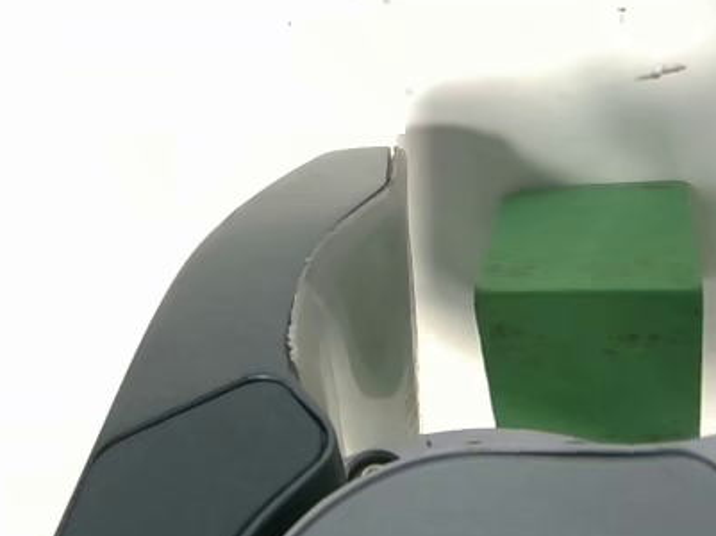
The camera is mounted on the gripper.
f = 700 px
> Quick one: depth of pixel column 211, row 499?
Somewhere near 66 millimeters.
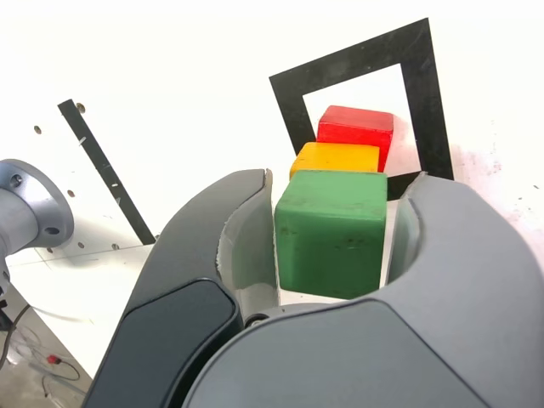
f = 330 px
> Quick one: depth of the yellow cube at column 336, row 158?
Somewhere near 168 millimeters.
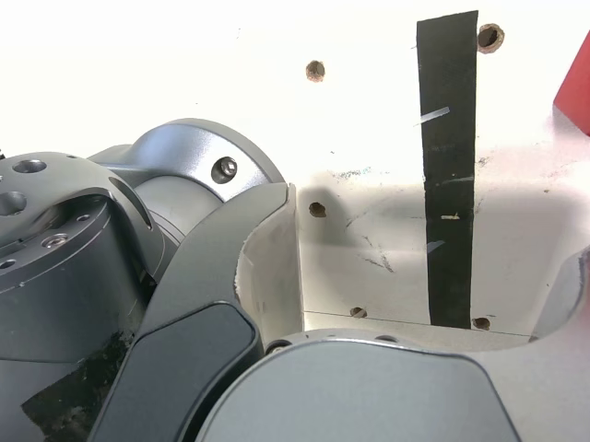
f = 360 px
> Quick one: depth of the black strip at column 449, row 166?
Somewhere near 152 millimeters.
